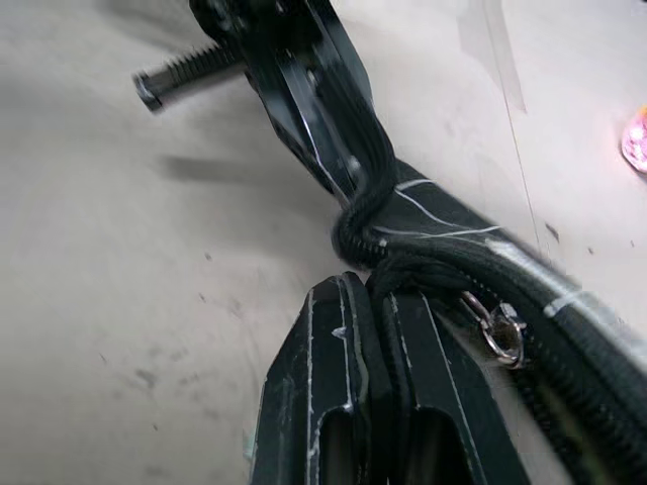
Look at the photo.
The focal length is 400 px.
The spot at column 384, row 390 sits 61 mm from the camera.
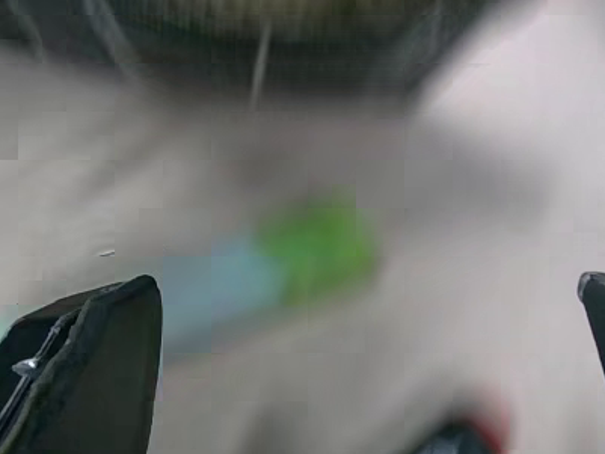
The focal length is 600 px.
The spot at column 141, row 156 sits 212 mm from the camera.
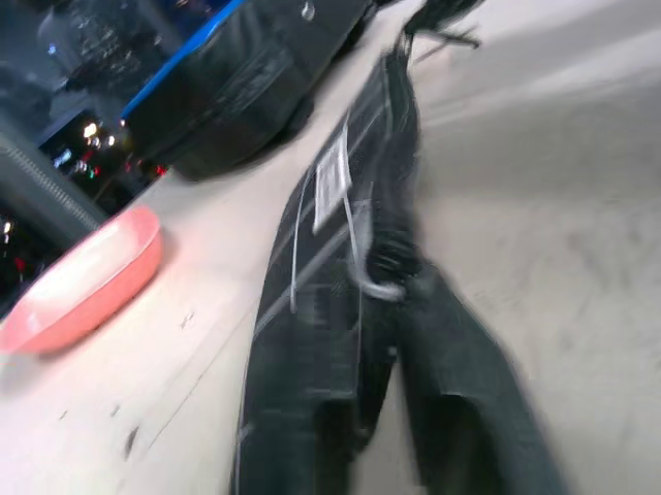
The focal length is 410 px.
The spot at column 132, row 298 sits 331 mm from the camera.
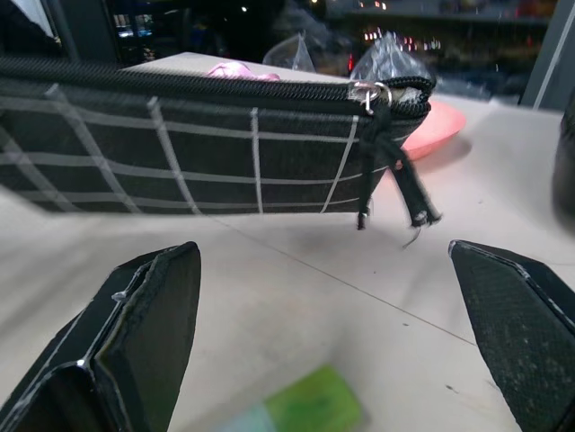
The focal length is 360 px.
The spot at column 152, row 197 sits 196 mm from the camera.
